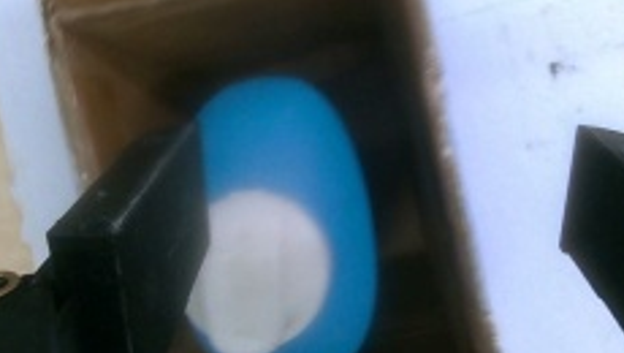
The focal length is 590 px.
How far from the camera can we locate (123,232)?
73 millimetres

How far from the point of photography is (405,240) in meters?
0.308

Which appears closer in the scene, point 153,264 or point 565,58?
point 153,264

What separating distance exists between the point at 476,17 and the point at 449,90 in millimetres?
42

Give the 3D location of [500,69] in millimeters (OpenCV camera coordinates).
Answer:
(100, -57, 304)

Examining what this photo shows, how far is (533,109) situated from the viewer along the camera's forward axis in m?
0.303

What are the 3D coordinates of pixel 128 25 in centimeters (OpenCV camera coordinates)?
(-5.1, -4.3, 16.4)

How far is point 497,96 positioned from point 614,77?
61 millimetres

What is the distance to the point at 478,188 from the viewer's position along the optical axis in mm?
307

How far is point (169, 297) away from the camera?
90 mm

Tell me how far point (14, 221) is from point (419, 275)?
229 millimetres

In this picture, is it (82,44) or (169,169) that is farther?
(82,44)

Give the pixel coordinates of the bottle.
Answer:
(288, 232)

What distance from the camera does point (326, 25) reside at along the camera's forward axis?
221 millimetres

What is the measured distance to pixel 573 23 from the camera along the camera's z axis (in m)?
0.299

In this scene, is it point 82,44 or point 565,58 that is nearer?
point 82,44

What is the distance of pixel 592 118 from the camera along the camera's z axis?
30.0 cm

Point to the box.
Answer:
(432, 156)
